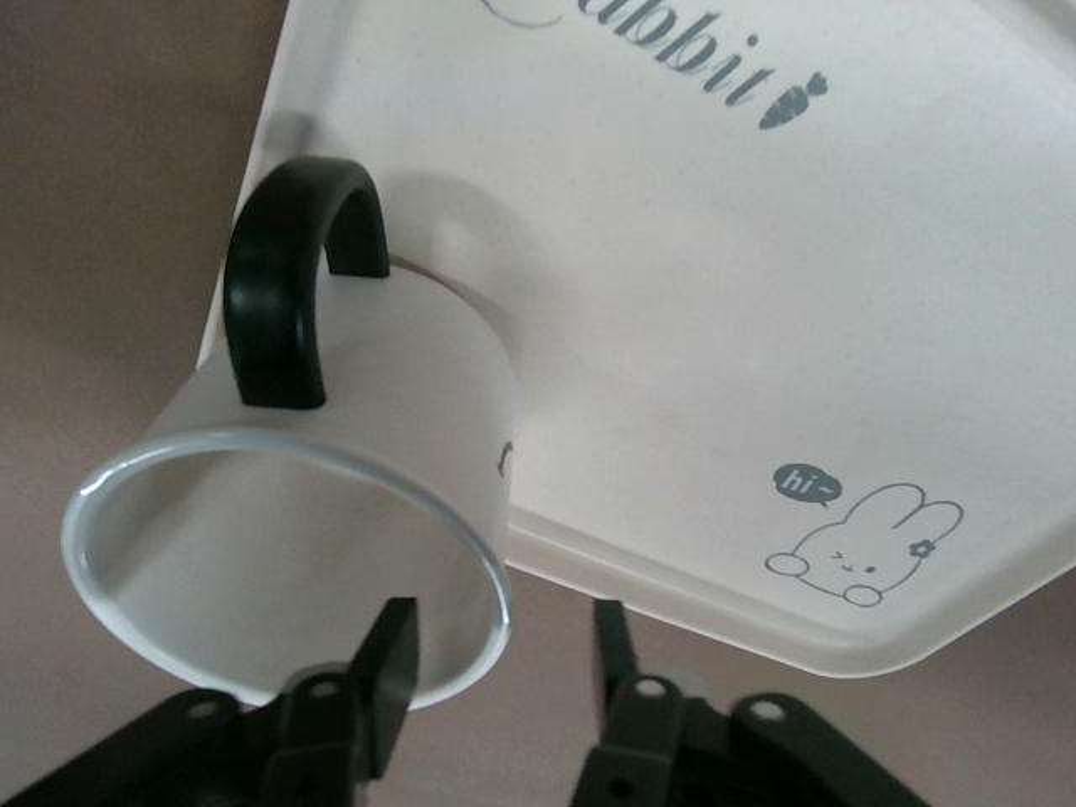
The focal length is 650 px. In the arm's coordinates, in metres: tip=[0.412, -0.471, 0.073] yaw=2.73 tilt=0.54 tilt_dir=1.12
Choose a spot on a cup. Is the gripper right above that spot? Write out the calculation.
Cup: at (311, 506)
Going straight down, the gripper lands at: (516, 457)
Gap right in the picture ≈ -0.063 m
Gap up in the picture ≈ 0.003 m
Picture right, in the arm's axes = (cos(yaw), sin(yaw)) = (cos(2.73), sin(2.73)) = (-0.916, 0.400)
Picture up, in the arm's axes = (-sin(yaw), cos(yaw)) = (-0.400, -0.916)
Move = gap right · picture right + gap up · picture up = -0.063 · (-0.916, 0.400) + 0.003 · (-0.400, -0.916) = (0.057, -0.028) m
Target = tip + move = (0.412, -0.471) + (0.057, -0.028) = (0.469, -0.499) m
Length of the move = √(0.057² + (-0.028)²) = 0.064 m
Lined up (within 0.02 m)? 0.064 ≥ 0.02, so no
